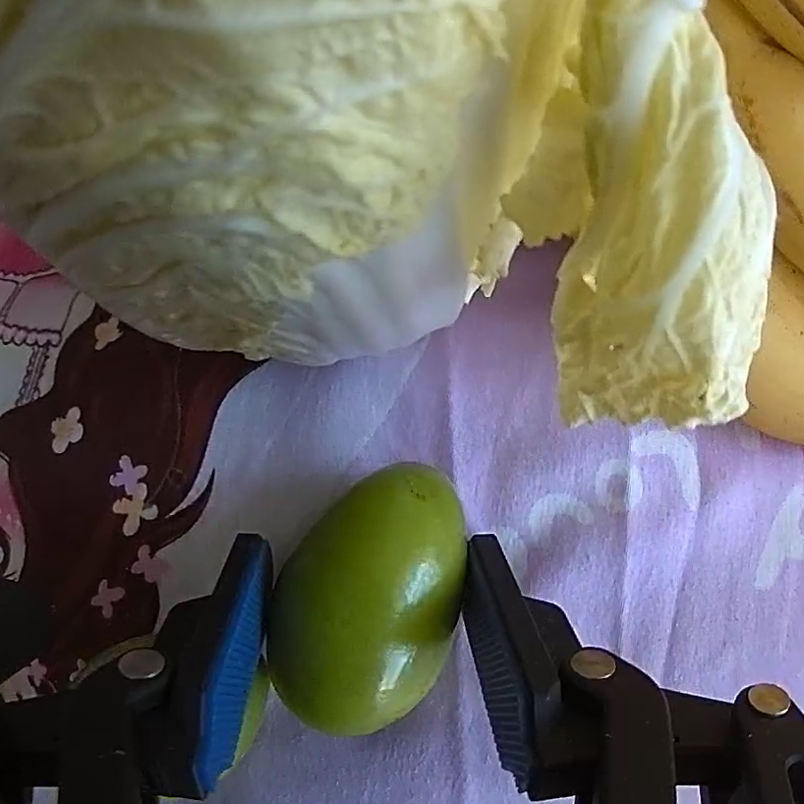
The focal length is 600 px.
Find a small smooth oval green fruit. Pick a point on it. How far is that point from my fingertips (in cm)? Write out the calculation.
Where the fingertips would meet: pixel (363, 556), depth ≈ 12.9 cm
Small smooth oval green fruit: pixel (370, 598), depth ≈ 9.7 cm
Ahead = object depth − fingertip depth = 9.7 − 12.9 = -3.2 cm
Right of the fingertips ≈ 0.1 cm
Down from the fingertips ≈ -0.2 cm
Distance = √(ahead² + right² + down²) = √((-3.2)² + 0.1² + (-0.2)²) = 3.2 cm
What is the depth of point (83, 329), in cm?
14.4
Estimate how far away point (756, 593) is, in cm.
8.8
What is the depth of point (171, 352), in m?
0.135
